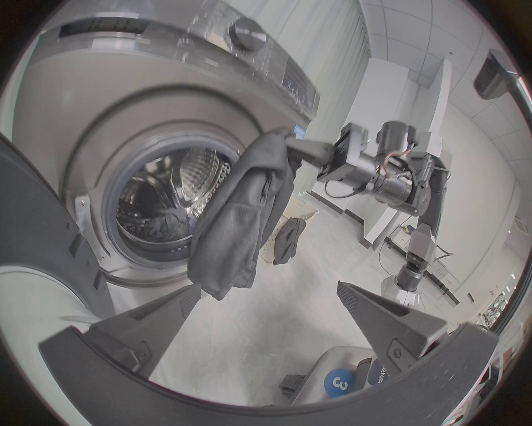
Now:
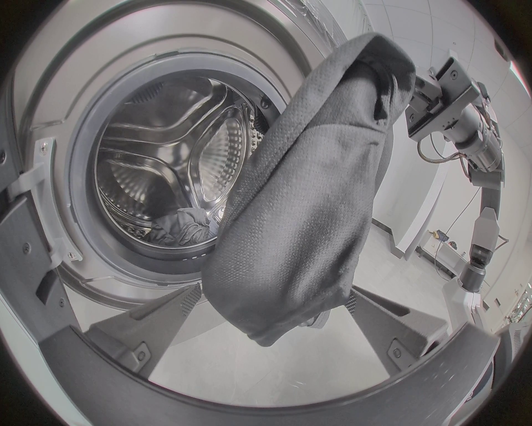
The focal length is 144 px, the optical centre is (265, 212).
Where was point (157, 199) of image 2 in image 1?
[147, 201]
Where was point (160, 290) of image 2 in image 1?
[158, 273]
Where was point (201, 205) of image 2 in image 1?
[182, 203]
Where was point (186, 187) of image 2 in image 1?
[169, 190]
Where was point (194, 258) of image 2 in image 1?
[179, 250]
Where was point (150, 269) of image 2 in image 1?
[152, 259]
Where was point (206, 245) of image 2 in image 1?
[186, 240]
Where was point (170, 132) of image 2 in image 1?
hidden
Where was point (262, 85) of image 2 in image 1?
[216, 143]
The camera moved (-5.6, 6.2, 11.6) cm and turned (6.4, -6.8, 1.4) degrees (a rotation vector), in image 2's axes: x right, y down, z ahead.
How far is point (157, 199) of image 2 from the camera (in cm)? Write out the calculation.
Match in image 1: (147, 201)
Lens distortion: too large to triangulate
Depth ≈ 38.4 cm
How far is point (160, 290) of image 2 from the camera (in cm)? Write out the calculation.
Match in image 1: (158, 273)
Lens distortion: too large to triangulate
Depth ≈ 18.5 cm
